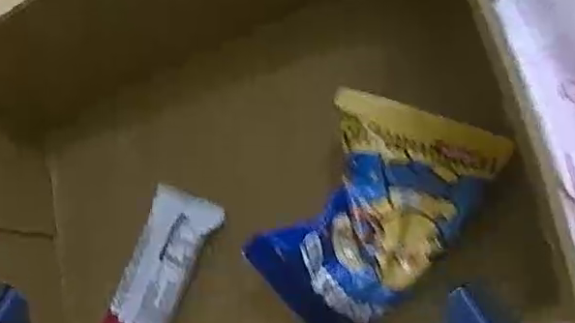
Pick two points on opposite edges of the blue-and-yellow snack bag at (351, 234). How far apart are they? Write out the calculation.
Physical size ≈ 10.0 cm
Edges: (299, 316), (430, 113)
Size in the image = √((430 - 299)² + (316 - 113)²) = 242 px
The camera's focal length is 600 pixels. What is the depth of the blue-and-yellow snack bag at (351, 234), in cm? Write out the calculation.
Distance from the camera = focal length × physical size / size in the image = 600 × 10.0 / 242 = 24.8 cm
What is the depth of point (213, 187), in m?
0.309
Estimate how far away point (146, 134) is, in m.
0.339
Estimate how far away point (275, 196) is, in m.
0.289
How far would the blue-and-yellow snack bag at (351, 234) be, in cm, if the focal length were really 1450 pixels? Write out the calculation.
Distance from the camera = focal length × physical size / size in the image = 1450 × 10.0 / 242 = 59.9 cm
